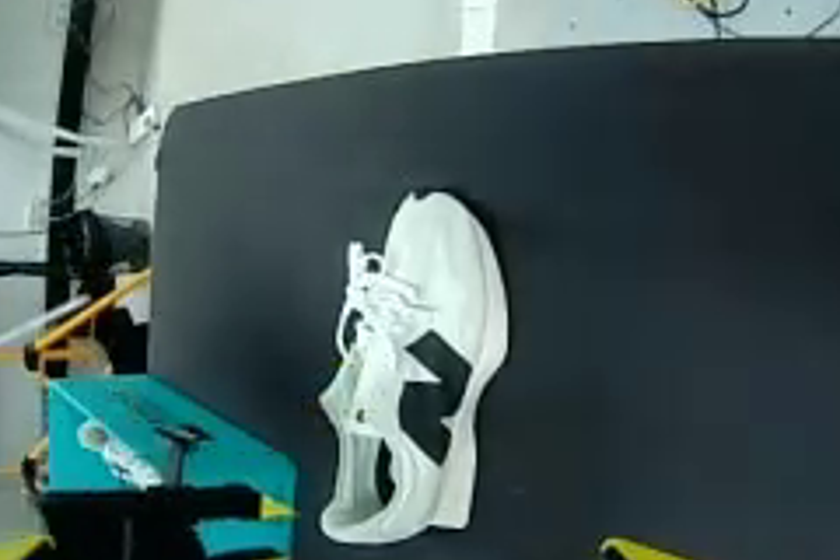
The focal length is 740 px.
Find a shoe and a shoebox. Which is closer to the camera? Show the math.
Shoe: pixel (421, 337), depth ≈ 55.7 cm
Shoebox: pixel (127, 432), depth ≈ 82.6 cm
Depths: 55.7 < 82.6
Closer: shoe
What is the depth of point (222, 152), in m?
0.924
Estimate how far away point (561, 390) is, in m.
0.534
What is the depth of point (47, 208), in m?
3.480
